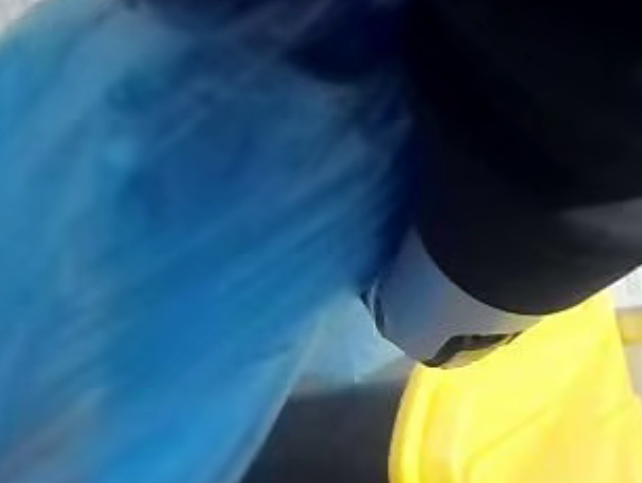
The bag located at column 26, row 349 appears at a camera distance of one hundred six millimetres.
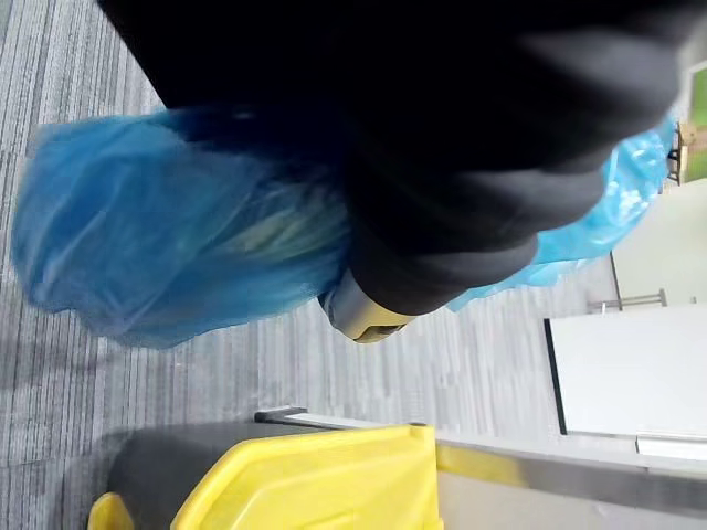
The spot at column 148, row 334 appears at a camera distance of one hundred ten millimetres.
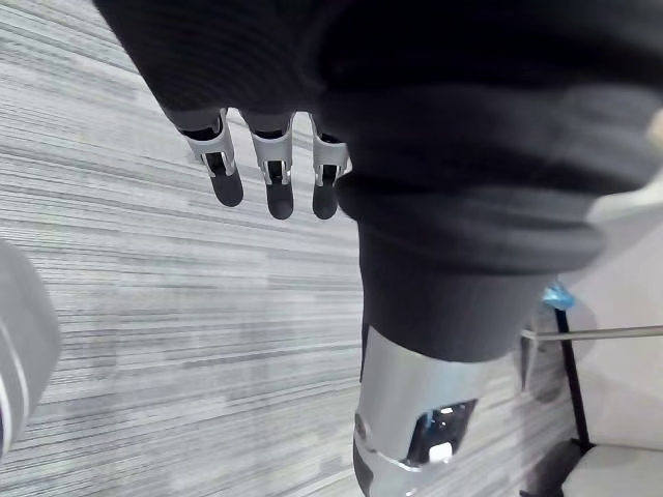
The spot at column 425, row 378 appears at a camera distance of seventy-one millimetres.
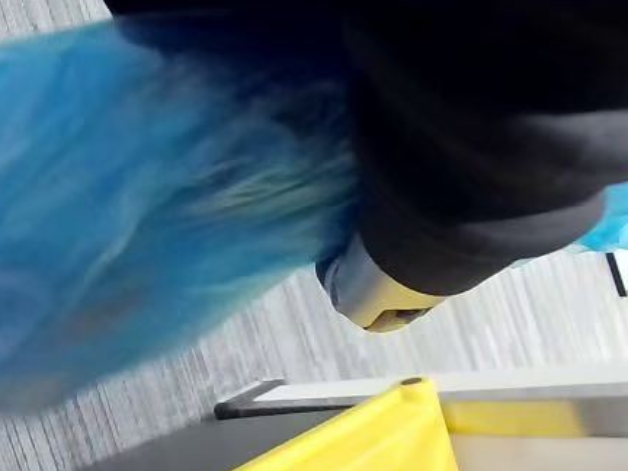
The spot at column 175, row 70 appears at a camera distance of ninety-one millimetres.
